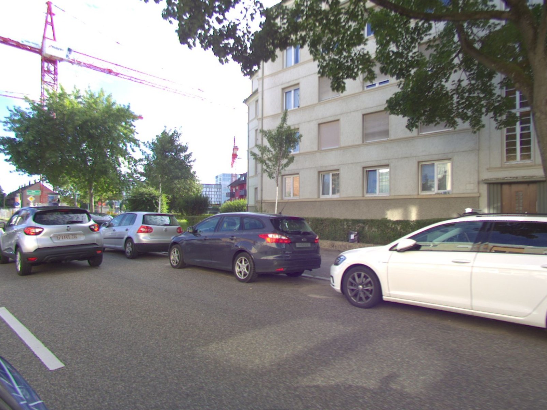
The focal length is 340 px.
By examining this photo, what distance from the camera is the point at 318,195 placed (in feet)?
71.5

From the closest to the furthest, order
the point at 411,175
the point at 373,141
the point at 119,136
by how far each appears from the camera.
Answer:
1. the point at 411,175
2. the point at 373,141
3. the point at 119,136

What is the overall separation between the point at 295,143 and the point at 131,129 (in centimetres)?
1814

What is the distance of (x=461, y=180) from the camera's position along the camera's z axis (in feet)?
52.6

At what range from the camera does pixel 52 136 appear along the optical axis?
23.7 metres

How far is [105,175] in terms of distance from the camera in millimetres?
27215

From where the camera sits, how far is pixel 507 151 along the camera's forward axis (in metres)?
15.2

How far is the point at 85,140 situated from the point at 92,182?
3.12 m

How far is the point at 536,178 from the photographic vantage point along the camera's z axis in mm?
14474

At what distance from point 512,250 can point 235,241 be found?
16.0 ft

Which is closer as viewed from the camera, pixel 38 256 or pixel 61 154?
pixel 38 256

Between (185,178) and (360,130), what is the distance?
1037cm

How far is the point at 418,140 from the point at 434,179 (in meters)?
2.11

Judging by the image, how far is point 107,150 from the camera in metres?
28.2

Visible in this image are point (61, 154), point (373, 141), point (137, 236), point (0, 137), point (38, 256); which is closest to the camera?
point (38, 256)

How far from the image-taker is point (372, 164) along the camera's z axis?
765 inches

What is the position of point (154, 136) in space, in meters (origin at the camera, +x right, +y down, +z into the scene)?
(-7.02, -3.91, 20.25)

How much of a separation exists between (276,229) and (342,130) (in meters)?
15.2

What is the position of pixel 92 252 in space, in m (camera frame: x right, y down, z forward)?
(-3.92, 1.00, 7.49)

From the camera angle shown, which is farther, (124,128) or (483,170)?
(124,128)

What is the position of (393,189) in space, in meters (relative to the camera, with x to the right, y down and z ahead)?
(6.50, -0.80, 18.32)

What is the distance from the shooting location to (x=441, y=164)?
56.4ft
